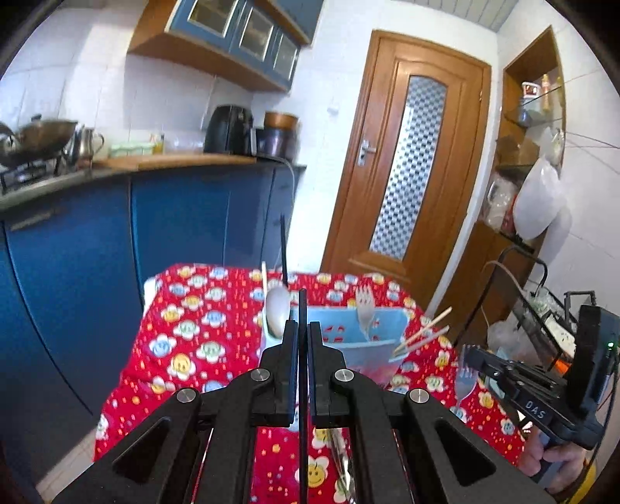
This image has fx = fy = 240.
1. How far off is the fork seen at (465, 382) from whoever took this picture? I need it in mm.
Roughly 182 millimetres from the viewpoint.
2. Which is at a greater distance from the camera, the wooden door seen at (411, 163) or the light blue divided utensil holder seen at (382, 341)?
The wooden door lies farther out.
3. Depth of the spoon seen at (277, 313) from the viewer? I need it in mm.
About 254 millimetres from the camera.
4. What's the depth to the red patterned tablecloth seen at (194, 333)? I need it in mm.
330 millimetres from the camera.
5. Distance of the spot at pixel (369, 232) from the lens? I need it in mm.
1576 millimetres from the camera.
6. Depth to the spot at pixel (319, 172), please. I need it in mm.
The camera is 1544 millimetres from the spot at pixel (319, 172).
